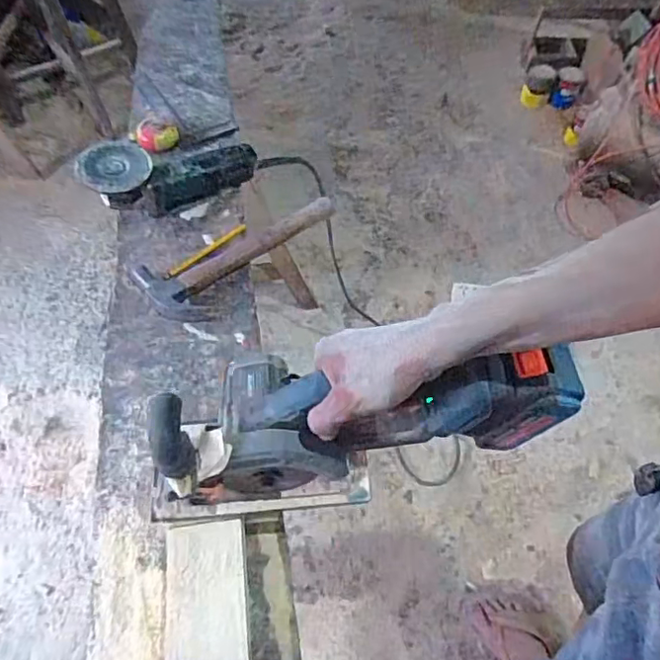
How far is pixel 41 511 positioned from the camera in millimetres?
1307

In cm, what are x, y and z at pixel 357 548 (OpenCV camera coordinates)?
(6.2, 49.6, 126.9)

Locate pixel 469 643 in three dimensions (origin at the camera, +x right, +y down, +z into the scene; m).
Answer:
(0.296, 0.665, 1.184)

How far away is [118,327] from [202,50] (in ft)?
2.206

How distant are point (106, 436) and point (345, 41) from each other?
6.998 feet

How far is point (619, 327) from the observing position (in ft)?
1.311

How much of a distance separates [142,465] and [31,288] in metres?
1.133

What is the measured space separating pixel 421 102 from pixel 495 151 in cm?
36.8

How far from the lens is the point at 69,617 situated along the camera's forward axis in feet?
3.890

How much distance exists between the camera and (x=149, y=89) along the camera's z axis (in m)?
1.059

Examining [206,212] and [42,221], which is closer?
[206,212]

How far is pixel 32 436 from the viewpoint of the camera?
1.385 m

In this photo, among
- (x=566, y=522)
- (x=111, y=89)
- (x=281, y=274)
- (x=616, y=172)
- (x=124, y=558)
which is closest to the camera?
(x=124, y=558)

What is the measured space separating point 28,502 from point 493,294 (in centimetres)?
130.4

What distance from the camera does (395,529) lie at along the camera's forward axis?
1291 mm

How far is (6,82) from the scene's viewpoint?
1.832m

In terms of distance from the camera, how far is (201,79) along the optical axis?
110.3 cm

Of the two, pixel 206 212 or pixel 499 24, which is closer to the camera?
pixel 206 212

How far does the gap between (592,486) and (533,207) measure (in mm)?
931

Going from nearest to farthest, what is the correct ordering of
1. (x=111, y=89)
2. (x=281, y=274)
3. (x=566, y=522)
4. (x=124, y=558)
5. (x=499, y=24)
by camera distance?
(x=124, y=558)
(x=566, y=522)
(x=281, y=274)
(x=111, y=89)
(x=499, y=24)

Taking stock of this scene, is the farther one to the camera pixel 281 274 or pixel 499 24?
pixel 499 24

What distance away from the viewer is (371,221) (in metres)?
1.807

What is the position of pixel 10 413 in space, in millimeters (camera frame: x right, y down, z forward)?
(-806, 210, 1413)
